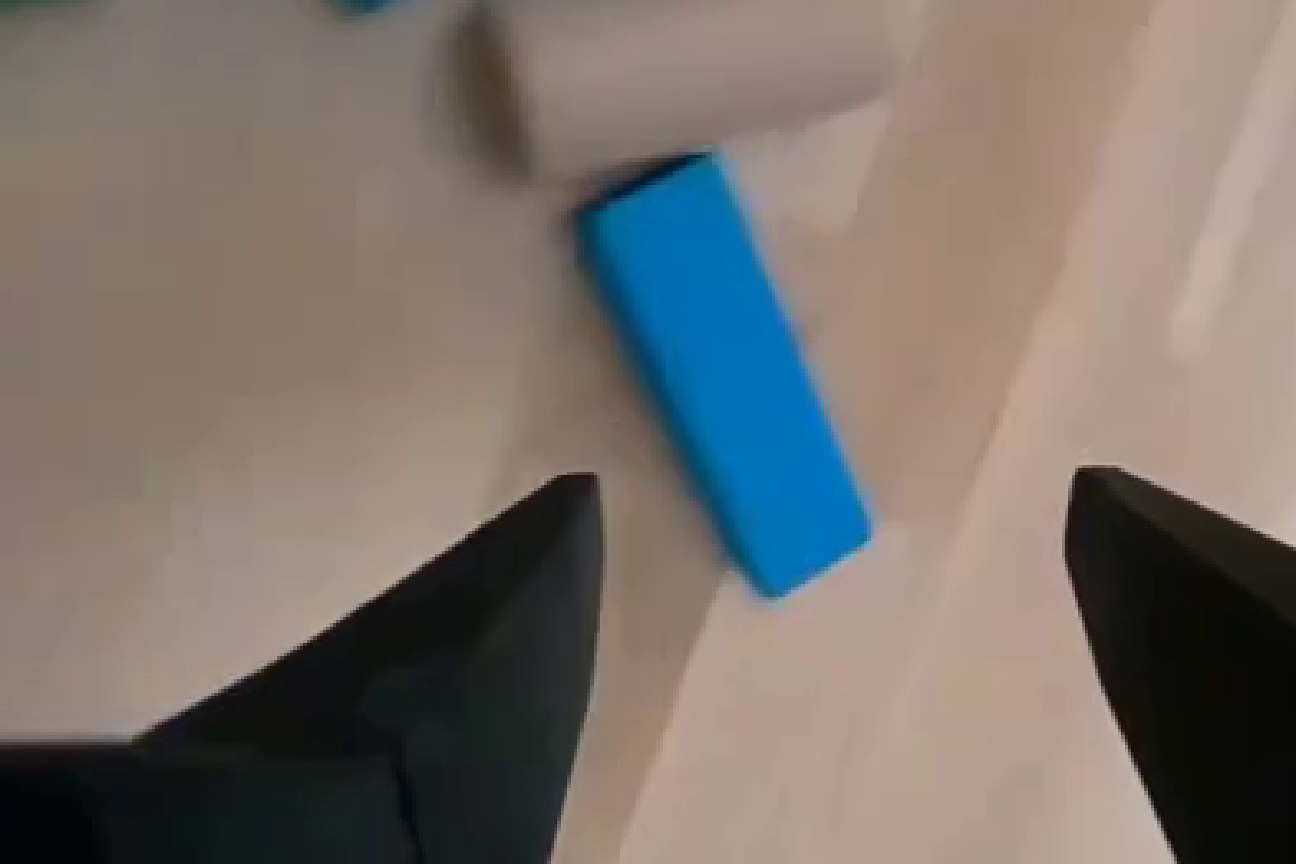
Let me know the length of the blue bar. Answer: 7.7 cm.
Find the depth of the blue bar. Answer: 18.0 cm.
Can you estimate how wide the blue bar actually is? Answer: 2.7 cm.
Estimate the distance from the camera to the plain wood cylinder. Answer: 15.5 cm.
